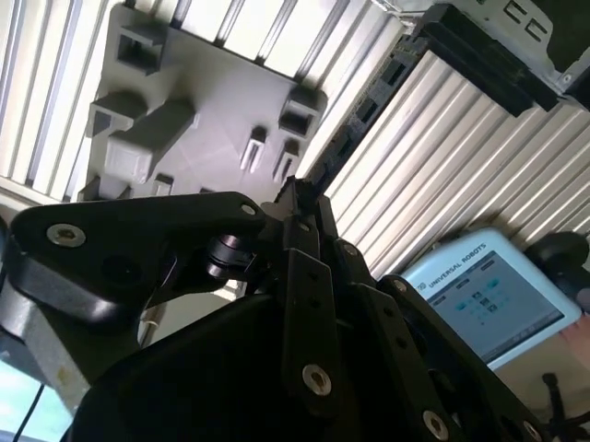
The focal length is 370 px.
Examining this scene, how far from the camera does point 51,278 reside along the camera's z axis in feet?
0.20

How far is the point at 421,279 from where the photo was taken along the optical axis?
0.43m

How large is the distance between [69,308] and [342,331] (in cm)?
5.9

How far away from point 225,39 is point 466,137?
0.849 feet

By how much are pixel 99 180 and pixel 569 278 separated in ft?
1.78

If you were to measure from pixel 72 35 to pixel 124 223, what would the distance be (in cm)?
33.8

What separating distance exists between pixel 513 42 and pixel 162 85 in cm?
28.5

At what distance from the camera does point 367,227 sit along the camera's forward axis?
431 millimetres

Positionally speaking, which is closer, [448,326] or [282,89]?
[448,326]

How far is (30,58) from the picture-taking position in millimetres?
334

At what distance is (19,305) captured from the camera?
0.07 m

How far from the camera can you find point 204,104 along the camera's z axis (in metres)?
0.35

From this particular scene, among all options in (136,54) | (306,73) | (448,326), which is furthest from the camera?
(306,73)

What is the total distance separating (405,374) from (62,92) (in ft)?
1.32

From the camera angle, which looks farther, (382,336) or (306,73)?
(306,73)

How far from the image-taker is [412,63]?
131 mm

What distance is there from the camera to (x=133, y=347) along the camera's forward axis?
0.218 ft

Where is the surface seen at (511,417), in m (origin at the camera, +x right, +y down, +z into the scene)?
(0.048, 0.044, 0.080)

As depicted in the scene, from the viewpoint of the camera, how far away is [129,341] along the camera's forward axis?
0.07m

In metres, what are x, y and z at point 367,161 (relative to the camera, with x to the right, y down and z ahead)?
(0.078, -0.063, 0.388)

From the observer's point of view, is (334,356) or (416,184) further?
(416,184)

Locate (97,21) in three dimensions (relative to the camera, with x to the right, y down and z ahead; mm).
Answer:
(-174, -176, 320)

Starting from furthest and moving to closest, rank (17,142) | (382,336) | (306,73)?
1. (17,142)
2. (306,73)
3. (382,336)
